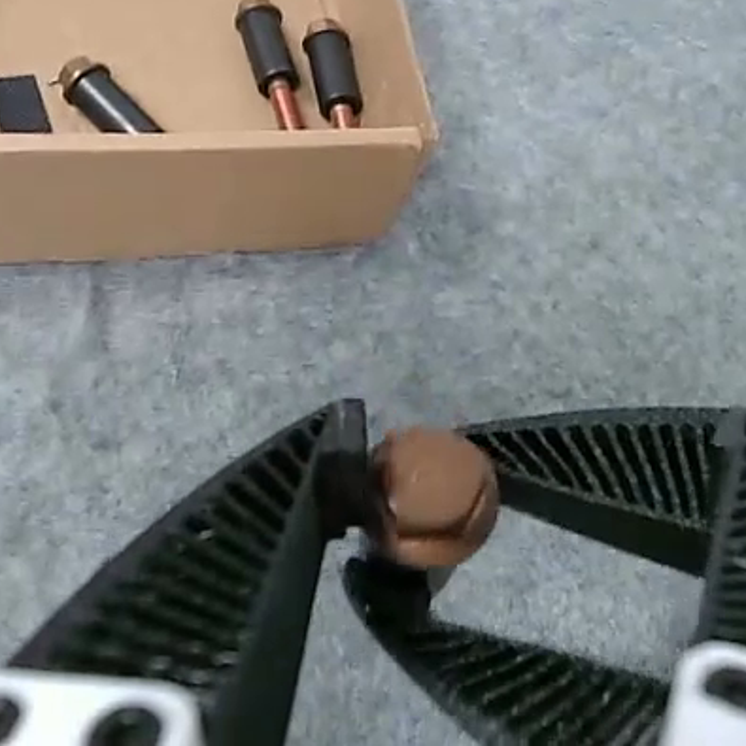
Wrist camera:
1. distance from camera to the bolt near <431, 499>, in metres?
0.124 metres
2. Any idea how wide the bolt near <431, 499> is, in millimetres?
18 millimetres
